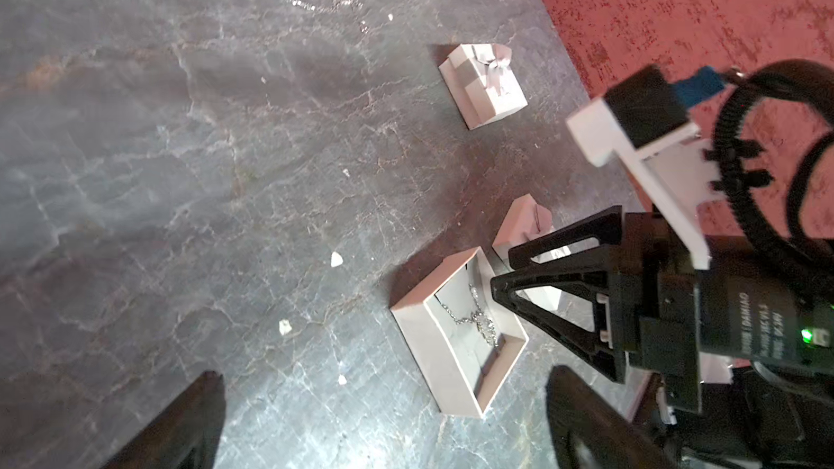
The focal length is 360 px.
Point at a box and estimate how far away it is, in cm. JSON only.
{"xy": [486, 102], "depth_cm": 34.7}
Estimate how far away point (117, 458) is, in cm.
6.7
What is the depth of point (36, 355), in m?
0.134
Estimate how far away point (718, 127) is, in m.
0.166
